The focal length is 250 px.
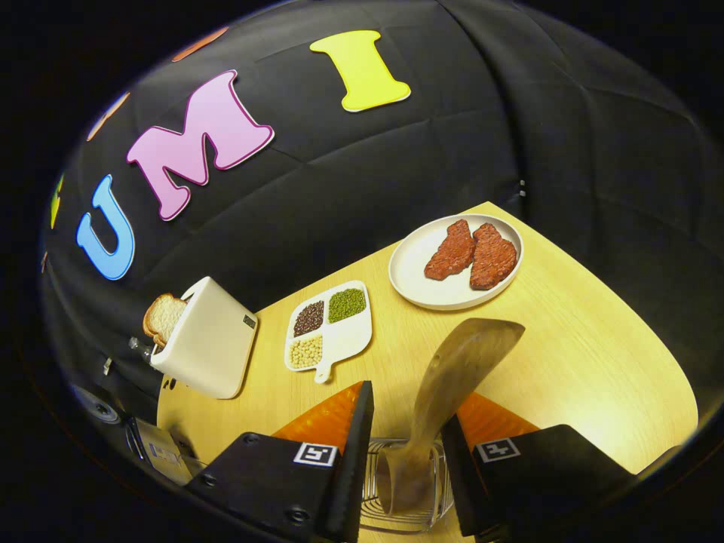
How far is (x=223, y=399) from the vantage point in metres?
0.35

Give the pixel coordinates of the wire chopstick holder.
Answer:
(406, 493)

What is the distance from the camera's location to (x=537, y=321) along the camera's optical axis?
0.20m

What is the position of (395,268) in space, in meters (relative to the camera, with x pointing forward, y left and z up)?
(0.368, -0.051, 0.005)

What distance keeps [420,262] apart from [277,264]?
36.7 centimetres

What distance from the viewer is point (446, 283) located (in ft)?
1.02

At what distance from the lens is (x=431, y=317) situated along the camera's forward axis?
0.938 feet

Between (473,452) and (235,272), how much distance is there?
24.87 inches

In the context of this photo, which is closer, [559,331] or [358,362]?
[559,331]

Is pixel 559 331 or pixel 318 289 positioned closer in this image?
pixel 559 331

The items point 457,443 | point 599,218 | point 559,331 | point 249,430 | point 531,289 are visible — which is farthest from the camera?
point 599,218

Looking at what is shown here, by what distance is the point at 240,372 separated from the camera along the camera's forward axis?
365 millimetres

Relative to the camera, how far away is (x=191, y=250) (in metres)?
0.51

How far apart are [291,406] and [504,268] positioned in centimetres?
35.0

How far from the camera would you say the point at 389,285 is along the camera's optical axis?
375 millimetres

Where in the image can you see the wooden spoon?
(453, 376)

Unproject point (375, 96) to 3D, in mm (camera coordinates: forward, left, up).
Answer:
(404, -10, 438)

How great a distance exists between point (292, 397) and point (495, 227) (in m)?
0.41

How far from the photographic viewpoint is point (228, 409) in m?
0.33

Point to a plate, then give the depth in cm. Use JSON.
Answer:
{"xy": [453, 290], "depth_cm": 29.4}
